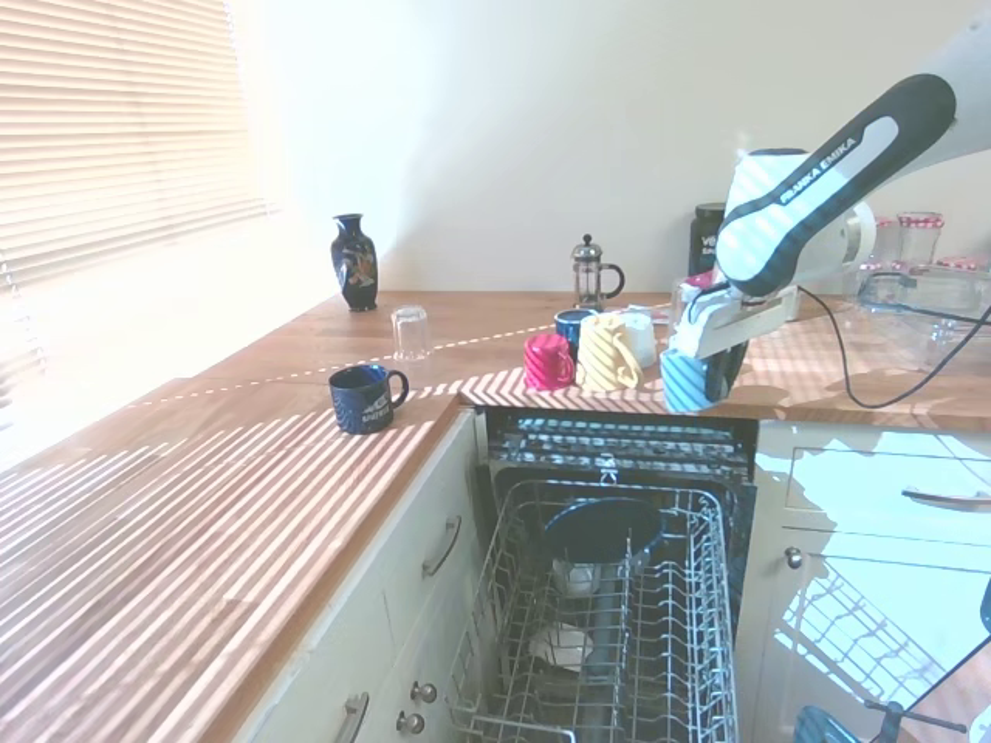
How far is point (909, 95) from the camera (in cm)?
49.3
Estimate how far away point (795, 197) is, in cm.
58.4
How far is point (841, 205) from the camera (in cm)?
55.3
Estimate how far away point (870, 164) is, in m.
0.523
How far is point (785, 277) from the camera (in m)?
0.630
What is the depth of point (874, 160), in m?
0.521
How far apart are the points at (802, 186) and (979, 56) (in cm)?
15.0
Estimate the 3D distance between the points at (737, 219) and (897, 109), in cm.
16.9
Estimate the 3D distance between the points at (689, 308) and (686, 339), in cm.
4.5
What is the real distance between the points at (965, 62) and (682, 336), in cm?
39.6
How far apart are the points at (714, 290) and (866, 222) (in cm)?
17.8
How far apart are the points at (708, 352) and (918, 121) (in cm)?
36.6
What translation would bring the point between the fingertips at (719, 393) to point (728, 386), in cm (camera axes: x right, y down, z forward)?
0.8, -1.2, -1.6
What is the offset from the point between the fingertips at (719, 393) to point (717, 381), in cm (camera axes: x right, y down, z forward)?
-1.1, -1.9, -2.3
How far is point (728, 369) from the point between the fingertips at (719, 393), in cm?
5.3
